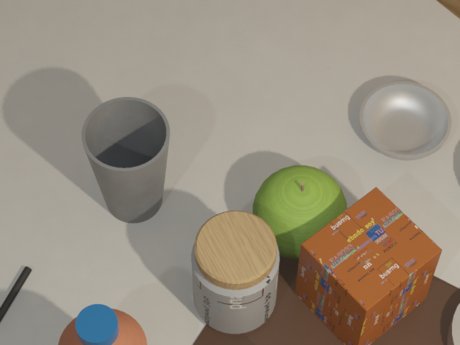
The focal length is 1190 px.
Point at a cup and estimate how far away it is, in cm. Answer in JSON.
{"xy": [126, 146], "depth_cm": 104.8}
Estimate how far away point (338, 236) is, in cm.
94.7
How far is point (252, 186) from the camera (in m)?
1.08
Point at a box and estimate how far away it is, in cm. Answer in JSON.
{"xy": [366, 269], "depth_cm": 93.2}
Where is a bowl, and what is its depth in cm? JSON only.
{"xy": [405, 120], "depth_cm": 111.4}
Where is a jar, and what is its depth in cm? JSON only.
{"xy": [235, 272], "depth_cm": 92.5}
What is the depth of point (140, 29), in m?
1.17
